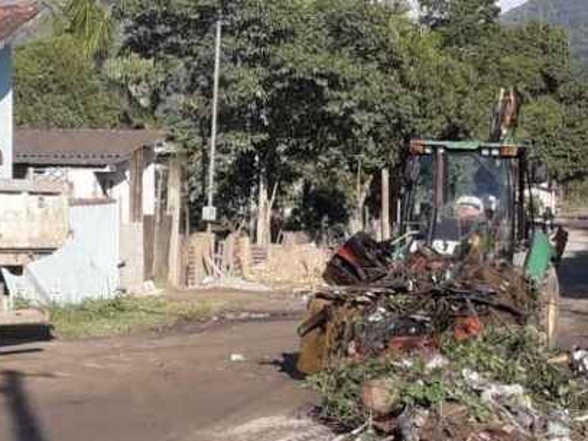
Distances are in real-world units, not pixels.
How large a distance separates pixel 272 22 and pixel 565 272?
35.6ft

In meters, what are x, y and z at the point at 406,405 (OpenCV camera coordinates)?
(0.87, 1.43, 11.10)

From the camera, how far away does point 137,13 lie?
3571 centimetres

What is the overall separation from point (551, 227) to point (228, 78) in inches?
626

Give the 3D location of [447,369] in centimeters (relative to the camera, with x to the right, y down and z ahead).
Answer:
(127, 124, 1192)

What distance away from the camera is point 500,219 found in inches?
702

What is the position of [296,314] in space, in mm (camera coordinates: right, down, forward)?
(53, 1744, 26538)

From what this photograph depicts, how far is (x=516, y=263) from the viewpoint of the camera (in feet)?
58.7

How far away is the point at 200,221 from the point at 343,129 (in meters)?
5.07

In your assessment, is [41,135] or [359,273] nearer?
[359,273]

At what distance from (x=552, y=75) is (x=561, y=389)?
6506cm

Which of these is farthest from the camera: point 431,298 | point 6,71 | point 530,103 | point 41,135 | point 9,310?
point 530,103

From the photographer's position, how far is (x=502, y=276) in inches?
578

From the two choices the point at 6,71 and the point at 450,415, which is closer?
the point at 450,415

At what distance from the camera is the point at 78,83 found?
44.6 metres

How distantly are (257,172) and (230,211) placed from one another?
1956 millimetres

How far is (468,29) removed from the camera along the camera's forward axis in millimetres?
70438

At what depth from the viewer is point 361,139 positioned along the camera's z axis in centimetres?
3673

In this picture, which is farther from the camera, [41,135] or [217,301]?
[41,135]

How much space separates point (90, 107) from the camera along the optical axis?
44.6 meters

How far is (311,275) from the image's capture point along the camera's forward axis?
35172mm

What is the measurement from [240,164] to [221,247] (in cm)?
463

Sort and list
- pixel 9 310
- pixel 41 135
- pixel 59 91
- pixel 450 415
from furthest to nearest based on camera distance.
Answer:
pixel 59 91, pixel 41 135, pixel 9 310, pixel 450 415
